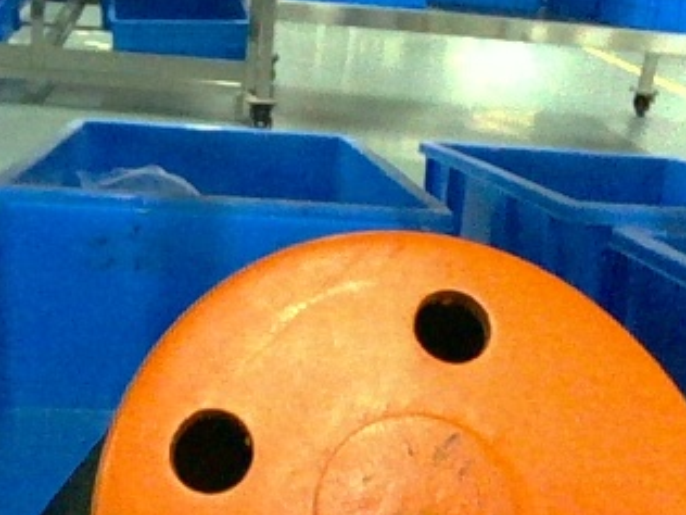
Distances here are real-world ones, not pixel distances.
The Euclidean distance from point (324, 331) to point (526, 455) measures 1.8 centimeters.
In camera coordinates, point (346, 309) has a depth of 6.9 centimeters.
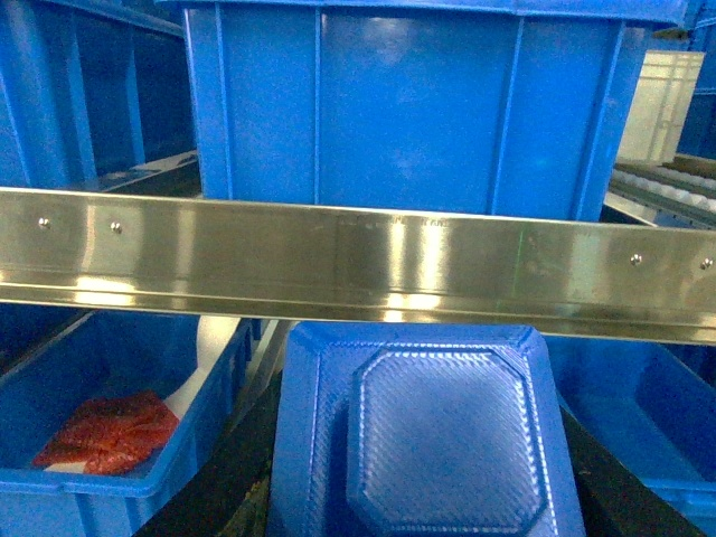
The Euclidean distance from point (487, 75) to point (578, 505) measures 30.2 centimeters.
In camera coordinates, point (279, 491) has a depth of 6.4 centimeters.
